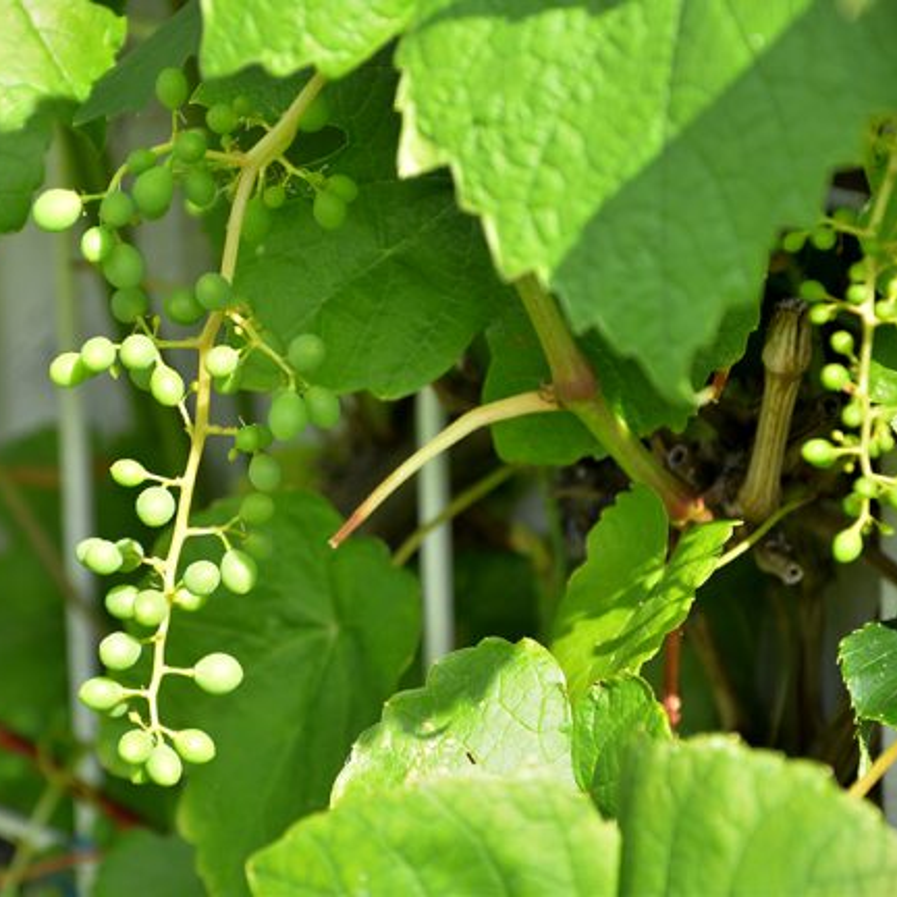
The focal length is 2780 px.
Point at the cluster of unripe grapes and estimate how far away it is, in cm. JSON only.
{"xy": [171, 387], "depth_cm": 56.6}
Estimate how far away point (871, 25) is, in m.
0.52
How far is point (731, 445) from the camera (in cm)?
63.4
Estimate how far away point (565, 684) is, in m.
0.58
